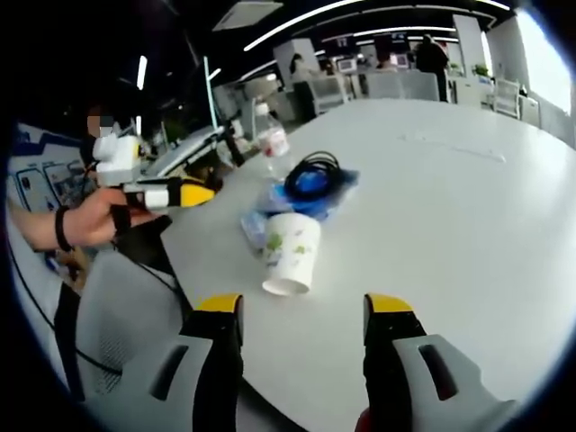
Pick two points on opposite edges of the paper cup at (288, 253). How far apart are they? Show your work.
Real size ≈ 5.8 cm
Endpoints: (263, 252), (315, 256)
Apparent size = √((315 − 263)² + (256 − 252)²) = 52 px
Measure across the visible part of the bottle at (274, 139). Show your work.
Real size ≈ 5.9 cm
Endpoints: (259, 145), (286, 136)
Apparent size = √((286 − 259)² + (145 − 136)²) = 28 px
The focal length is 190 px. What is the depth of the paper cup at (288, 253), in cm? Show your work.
Distance from the camera = focal length × real size ÷ apparent size = 190 × 5.8 ÷ 52 = 21.2 cm
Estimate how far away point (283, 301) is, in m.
0.209
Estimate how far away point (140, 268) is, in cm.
23.6
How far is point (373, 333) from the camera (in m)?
0.070
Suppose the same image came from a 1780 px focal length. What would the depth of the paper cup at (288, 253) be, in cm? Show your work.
Distance from the camera = focal length × real size ÷ apparent size = 1780 × 5.8 ÷ 52 = 198.5 cm
